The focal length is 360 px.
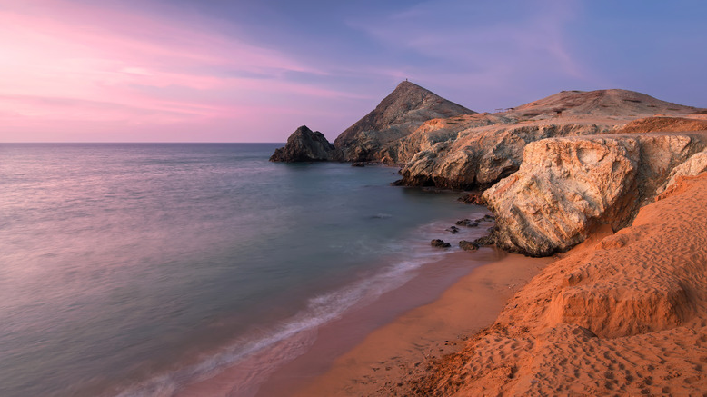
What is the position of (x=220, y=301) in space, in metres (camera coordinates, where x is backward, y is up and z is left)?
(-10.88, -3.06, 3.97)

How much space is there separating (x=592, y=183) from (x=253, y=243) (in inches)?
549

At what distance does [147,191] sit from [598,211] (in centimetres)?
3541

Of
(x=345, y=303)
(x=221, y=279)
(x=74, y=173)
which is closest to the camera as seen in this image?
(x=345, y=303)

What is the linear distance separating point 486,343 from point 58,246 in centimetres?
1887

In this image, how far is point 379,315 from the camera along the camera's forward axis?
31.3 ft

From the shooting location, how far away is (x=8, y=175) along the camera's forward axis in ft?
158

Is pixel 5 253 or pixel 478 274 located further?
pixel 5 253

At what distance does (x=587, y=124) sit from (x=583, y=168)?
1935 centimetres

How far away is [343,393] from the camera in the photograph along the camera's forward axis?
6.48 metres

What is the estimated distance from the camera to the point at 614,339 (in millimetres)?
5788

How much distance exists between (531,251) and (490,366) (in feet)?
26.4

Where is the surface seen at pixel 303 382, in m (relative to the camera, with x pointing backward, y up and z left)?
(-7.02, -3.53, 0.97)

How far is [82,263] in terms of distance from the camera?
14.4 metres

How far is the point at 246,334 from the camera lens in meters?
9.02

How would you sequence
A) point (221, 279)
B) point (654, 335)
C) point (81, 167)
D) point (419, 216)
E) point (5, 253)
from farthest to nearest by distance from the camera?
point (81, 167) → point (419, 216) → point (5, 253) → point (221, 279) → point (654, 335)

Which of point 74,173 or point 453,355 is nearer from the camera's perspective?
point 453,355

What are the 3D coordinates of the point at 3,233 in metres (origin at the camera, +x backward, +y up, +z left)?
(-19.31, -1.83, 18.56)

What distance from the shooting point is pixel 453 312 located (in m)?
9.25

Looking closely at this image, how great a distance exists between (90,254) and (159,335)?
9.05 metres

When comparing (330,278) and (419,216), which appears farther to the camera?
(419,216)

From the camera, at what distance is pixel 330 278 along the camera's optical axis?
12558 mm

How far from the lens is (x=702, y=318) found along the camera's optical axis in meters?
5.98
